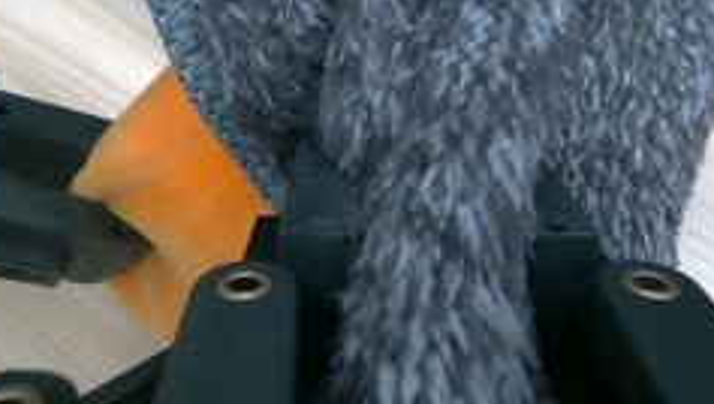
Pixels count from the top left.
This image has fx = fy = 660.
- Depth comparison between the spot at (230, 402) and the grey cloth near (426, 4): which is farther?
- the grey cloth near (426, 4)
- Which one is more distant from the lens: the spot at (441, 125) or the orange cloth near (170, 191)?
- the orange cloth near (170, 191)
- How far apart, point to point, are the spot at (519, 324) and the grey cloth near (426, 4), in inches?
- 1.8 inches
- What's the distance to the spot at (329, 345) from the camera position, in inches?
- 3.1 inches
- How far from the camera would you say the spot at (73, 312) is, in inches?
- 8.4 inches
